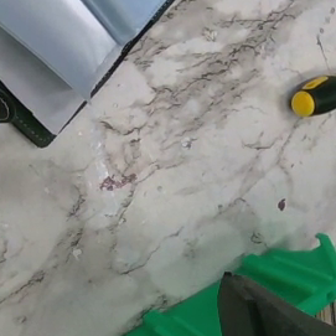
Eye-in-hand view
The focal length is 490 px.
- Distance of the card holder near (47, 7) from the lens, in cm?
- about 25.6cm
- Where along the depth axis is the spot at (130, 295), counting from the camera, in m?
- about 0.319m
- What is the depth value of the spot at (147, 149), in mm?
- about 310mm
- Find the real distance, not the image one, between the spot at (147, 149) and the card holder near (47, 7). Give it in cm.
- about 10.2cm
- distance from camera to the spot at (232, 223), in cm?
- about 36.0cm
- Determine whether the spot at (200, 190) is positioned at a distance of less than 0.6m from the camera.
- yes
